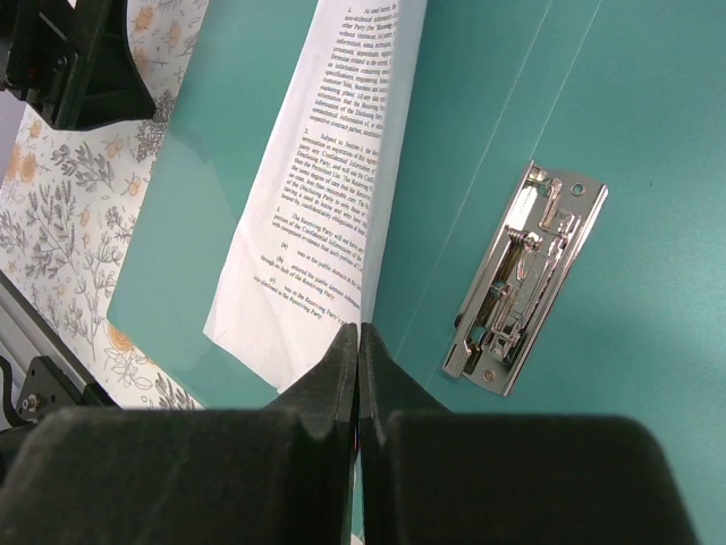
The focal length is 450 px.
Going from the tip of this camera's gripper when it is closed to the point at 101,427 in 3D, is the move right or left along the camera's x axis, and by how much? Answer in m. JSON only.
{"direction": "left", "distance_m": 0.018}

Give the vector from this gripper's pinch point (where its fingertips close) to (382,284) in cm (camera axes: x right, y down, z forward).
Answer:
(1.1, -1.6, 7.9)

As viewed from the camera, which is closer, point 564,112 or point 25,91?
point 564,112

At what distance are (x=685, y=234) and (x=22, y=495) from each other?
202mm

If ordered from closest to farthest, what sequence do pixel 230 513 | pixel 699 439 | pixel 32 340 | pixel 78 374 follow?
pixel 230 513 < pixel 699 439 < pixel 78 374 < pixel 32 340

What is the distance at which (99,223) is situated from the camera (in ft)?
1.183

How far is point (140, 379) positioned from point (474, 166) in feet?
0.896

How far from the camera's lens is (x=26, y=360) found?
409 mm

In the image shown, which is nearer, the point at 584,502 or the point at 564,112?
the point at 584,502

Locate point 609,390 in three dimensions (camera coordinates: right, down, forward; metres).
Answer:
(0.098, 0.045, 0.176)

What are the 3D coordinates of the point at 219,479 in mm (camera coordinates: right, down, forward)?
(-10, 14, 30)

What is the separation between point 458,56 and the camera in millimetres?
216

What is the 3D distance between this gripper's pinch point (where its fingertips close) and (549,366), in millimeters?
90

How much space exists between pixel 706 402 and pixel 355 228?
6.46 inches

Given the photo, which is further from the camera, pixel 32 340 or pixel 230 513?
pixel 32 340

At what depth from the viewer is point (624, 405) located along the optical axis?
0.567 ft

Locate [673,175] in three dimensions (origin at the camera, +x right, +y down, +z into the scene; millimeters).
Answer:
(120, -39, 170)

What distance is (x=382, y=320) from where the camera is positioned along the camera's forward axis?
0.227 meters

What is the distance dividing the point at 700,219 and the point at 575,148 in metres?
0.054

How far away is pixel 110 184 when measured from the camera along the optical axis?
356 mm

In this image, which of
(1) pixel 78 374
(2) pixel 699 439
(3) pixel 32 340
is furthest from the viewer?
(3) pixel 32 340

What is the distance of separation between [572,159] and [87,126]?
0.281 m

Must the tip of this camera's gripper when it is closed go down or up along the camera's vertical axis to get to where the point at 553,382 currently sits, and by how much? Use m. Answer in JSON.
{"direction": "down", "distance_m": 0.025}

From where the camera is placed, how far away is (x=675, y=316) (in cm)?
16.7

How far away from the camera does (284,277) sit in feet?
0.849

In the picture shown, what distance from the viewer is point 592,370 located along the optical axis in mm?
179

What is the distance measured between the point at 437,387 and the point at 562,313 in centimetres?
6.5
